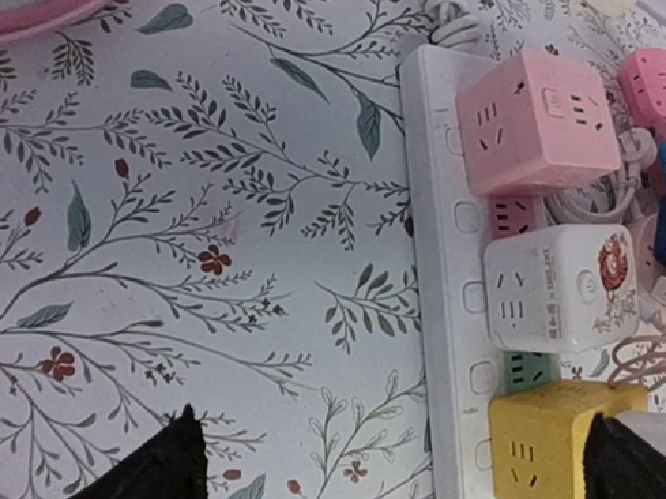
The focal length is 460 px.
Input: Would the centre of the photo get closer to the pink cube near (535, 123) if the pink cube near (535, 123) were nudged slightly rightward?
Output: no
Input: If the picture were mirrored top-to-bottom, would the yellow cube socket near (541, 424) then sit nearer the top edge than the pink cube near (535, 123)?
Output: yes
